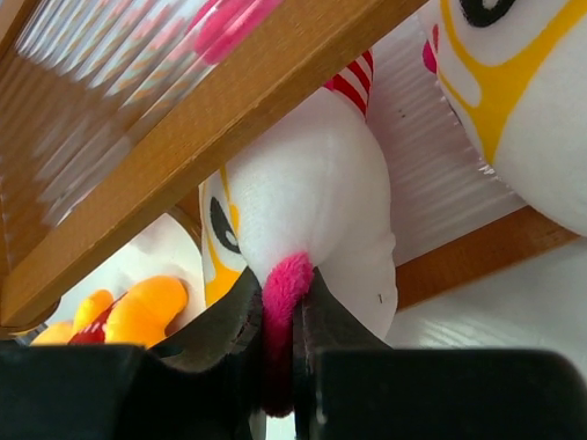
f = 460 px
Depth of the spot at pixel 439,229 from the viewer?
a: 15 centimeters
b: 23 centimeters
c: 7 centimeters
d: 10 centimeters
b
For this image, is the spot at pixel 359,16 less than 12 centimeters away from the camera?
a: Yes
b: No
a
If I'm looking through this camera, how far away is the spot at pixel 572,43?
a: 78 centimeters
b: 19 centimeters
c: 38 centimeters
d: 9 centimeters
d
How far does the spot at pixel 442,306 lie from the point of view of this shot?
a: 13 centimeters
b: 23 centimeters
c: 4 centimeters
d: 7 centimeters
b
